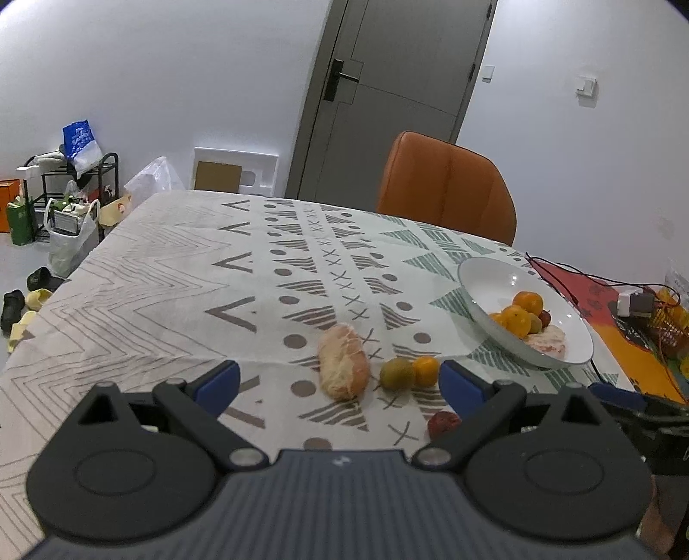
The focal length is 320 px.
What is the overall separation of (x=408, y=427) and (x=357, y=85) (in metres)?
1.670

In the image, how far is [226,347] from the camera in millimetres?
227

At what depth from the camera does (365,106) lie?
149.8cm

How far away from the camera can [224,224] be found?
39.5 cm

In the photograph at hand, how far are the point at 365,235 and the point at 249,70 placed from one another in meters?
1.393

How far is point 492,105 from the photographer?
4.375 feet

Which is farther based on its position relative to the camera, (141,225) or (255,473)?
(141,225)

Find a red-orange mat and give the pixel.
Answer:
(620, 345)

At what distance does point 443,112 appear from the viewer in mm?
1565

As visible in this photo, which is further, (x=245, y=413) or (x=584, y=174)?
(x=584, y=174)

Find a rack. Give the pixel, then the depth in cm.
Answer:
[116,166], 134.2 cm

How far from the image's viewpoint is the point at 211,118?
1.386m

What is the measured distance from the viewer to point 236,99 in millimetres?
1361

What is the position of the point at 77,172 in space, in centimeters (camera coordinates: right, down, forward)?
(-133.7, -58.1, 113.4)

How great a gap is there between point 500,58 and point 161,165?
6.026ft

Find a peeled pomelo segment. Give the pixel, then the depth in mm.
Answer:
(343, 367), 227 mm

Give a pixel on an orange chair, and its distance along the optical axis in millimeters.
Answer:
(446, 190), 840 millimeters

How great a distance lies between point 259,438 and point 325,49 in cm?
169.7

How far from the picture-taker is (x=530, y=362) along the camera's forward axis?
28.9 centimetres

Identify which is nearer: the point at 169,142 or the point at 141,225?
the point at 141,225

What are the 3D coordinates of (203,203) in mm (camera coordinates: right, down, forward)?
(-206, -125, 437)

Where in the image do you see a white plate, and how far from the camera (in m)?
(482, 280), 0.396 m

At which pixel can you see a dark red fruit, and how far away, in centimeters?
[444, 423], 19.8 centimeters
